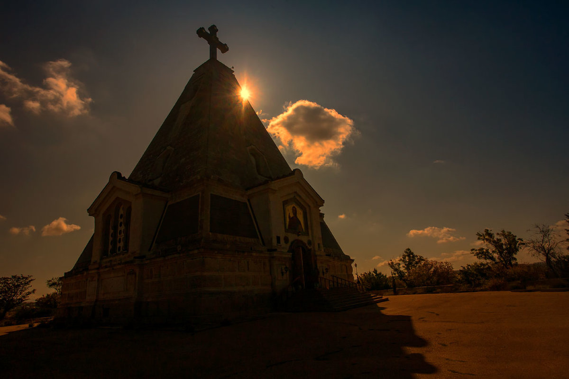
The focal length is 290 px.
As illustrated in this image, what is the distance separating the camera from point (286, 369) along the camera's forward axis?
16.9ft

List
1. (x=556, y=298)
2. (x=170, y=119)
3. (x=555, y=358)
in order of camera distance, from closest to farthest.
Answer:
(x=555, y=358) < (x=556, y=298) < (x=170, y=119)

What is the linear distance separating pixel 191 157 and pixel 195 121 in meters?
3.51

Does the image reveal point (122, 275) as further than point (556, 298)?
Yes

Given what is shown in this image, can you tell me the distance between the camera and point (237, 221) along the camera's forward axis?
47.9ft

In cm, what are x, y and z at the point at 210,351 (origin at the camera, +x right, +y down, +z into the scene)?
(-177, 391, 700)

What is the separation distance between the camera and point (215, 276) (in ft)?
39.7

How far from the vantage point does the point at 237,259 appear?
13188 millimetres

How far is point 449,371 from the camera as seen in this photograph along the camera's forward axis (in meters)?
4.46

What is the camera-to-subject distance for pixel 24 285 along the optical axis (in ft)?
111

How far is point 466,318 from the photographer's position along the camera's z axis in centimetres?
877

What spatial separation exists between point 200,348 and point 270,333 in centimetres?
223

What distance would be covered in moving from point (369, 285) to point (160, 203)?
23.1 meters

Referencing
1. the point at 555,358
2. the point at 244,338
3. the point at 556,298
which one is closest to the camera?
the point at 555,358

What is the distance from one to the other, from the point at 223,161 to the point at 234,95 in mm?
8464

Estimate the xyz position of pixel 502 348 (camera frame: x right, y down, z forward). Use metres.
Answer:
(4.02, 2.94, 5.36)

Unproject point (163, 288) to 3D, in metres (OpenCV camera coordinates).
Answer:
(-5.35, 4.37, 12.85)

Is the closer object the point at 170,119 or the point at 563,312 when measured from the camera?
the point at 563,312

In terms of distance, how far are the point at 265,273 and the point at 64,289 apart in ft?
44.4

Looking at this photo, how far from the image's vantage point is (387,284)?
101ft

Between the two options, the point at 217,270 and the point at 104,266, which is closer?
the point at 217,270

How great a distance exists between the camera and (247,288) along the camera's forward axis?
43.4ft

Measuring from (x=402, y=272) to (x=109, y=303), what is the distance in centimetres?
4348
